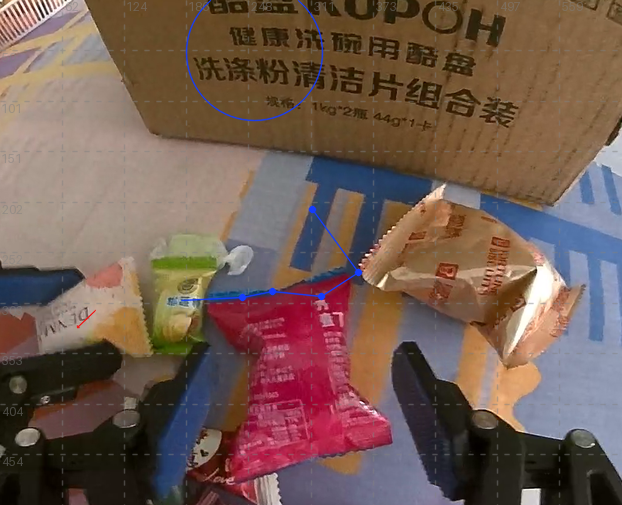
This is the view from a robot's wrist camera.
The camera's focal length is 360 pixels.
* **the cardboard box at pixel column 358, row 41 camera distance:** 11 cm.
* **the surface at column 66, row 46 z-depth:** 29 cm.
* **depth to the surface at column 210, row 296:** 15 cm.
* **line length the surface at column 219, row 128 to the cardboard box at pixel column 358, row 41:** 9 cm.
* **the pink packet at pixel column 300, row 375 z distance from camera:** 11 cm.
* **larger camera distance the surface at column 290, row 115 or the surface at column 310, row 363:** The surface at column 290, row 115.
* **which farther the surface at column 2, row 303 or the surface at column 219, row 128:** The surface at column 219, row 128.
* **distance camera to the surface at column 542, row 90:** 10 cm.
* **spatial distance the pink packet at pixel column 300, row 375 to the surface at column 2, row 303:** 13 cm.
